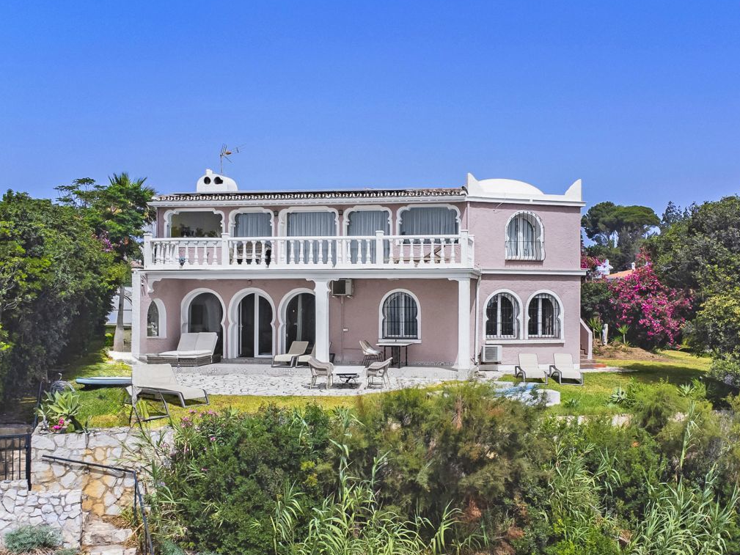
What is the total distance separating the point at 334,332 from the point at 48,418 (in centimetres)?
1129

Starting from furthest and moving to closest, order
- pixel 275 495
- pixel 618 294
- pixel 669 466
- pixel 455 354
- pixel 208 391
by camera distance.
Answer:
pixel 618 294 > pixel 455 354 > pixel 208 391 > pixel 669 466 > pixel 275 495

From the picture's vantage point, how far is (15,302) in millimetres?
12511

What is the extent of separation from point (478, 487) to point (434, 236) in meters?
10.5

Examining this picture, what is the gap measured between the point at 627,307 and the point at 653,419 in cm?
1667

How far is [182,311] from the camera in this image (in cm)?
2194

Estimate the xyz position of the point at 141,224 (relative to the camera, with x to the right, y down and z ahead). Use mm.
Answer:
(-11294, -2592, 29385)

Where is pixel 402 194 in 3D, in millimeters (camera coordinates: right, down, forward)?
(1154, -2953, 21306)

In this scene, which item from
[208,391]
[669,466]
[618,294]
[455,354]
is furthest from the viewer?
[618,294]

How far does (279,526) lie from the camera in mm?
9719

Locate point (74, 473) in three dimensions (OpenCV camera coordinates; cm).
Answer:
(-551, 367, 1095)

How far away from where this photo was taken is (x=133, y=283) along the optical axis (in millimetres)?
20879

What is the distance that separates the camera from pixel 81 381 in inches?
540

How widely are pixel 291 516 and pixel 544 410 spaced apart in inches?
196

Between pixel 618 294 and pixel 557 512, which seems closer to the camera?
pixel 557 512

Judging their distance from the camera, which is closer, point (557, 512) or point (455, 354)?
point (557, 512)

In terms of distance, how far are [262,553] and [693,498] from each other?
8.14 m

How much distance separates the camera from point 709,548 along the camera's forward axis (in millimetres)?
10879

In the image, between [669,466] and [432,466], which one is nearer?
[432,466]

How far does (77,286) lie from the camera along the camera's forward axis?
16.3m

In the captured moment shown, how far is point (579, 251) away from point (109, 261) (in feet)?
60.1

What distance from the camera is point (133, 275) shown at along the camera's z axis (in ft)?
68.0

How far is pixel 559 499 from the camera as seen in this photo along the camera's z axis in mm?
10952
